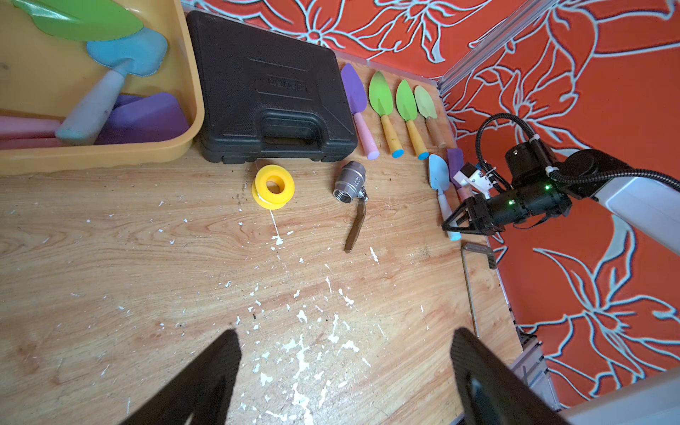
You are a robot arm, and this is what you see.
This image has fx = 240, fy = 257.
<question>After rotating the frame by 180°, which direction from the yellow tape roll, left or right, would you look to find the green blade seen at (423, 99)?</question>
<answer>left</answer>
<question>If this photo were printed on thin paper and viewed through the back against a light, would the green blade appear to the left or right of the yellow tape roll?</question>
<answer>left</answer>
<question>If the camera's near clipping plane were pushed steadily outward, which of the yellow tape roll or the green blade would get clipped first?</question>
<answer>the yellow tape roll</answer>
<question>Compared with the yellow tape roll, does the green blade need the focus ring turned more toward infinity?</question>
<answer>yes</answer>
